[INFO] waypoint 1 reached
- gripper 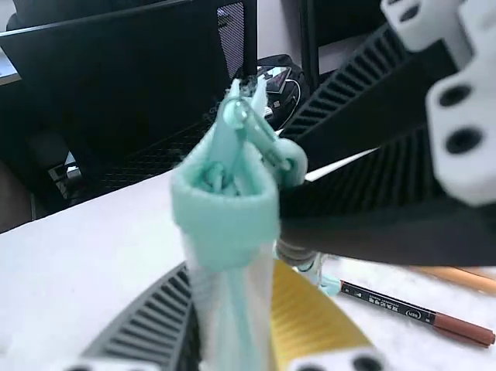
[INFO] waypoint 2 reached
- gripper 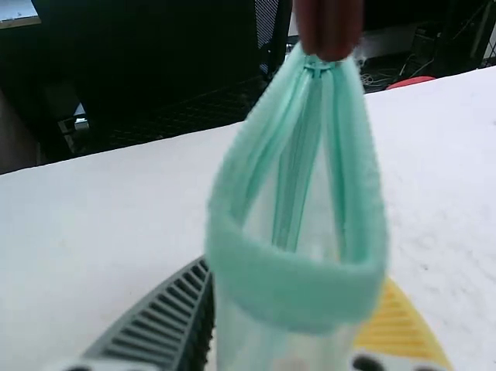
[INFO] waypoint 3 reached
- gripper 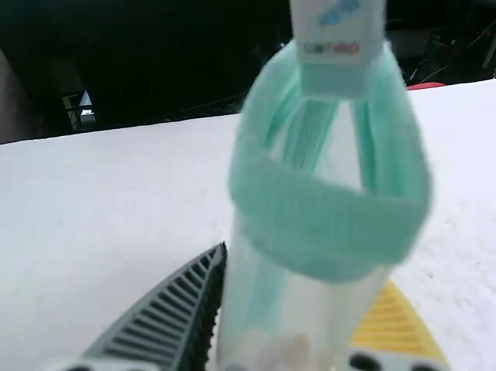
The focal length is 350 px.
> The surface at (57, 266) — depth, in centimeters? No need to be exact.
roughly 30 cm
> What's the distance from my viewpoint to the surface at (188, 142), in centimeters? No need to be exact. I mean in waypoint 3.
roughly 44 cm
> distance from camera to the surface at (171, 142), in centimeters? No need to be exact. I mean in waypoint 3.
roughly 44 cm
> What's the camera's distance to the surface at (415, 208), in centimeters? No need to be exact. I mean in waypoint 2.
roughly 35 cm
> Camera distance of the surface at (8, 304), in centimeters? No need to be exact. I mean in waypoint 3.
roughly 28 cm
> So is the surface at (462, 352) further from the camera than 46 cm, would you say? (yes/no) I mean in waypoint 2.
no
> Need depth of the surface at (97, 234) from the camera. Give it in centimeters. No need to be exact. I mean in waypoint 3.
roughly 33 cm
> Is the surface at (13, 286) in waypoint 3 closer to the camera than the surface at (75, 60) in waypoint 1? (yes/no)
yes
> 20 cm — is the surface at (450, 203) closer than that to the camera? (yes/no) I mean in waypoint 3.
no
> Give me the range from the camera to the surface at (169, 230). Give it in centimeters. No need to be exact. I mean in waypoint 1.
roughly 44 cm
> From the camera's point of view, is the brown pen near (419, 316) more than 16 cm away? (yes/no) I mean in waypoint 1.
yes
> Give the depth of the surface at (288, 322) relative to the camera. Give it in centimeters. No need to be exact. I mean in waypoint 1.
roughly 12 cm
